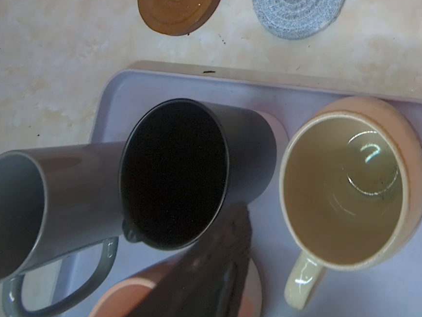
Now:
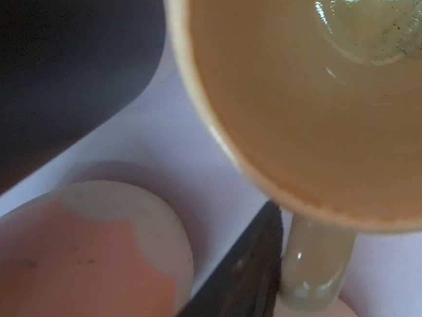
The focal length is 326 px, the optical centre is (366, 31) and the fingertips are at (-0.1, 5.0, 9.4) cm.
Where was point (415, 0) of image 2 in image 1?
[391, 167]
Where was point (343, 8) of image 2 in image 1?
[359, 168]
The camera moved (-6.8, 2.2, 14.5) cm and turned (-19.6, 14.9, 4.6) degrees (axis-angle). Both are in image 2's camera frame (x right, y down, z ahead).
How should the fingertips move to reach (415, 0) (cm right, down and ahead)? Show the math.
Match in image 1: (391, 167)
Lens distortion: small
With the camera's turn undone = (391, 167) rotated by (19.6, -14.9, -4.6) degrees = (312, 50)
Disparity in x = 312 - 415 = -103 px
Pixels from centre = 312 - 366 = -54 px
Depth = (focal length * move right - pixels from centre * move ahead) / disparity = (326 * (-6.8) - (-54) * 14.5) / (-103) = (-2216.8 - (-783)) / (-103) = -1433.8 / (-103) = 13.9 cm
Right of the camera = (x - centre x) * depth / focal length = (415 - 366) * 13.9 / 326 = 2.1 cm
Down from the camera = (y - centre y) * depth / focal length = (0 - 31) * 13.9 / 326 = -1.3 cm
From the fingertips = (right, down, depth) - fingertips = (2.1, -1.3, 13.9) - (-0.1, 5.0, 9.4) = (2.2, -6.3, 4.5) cm
Between the fingers? no
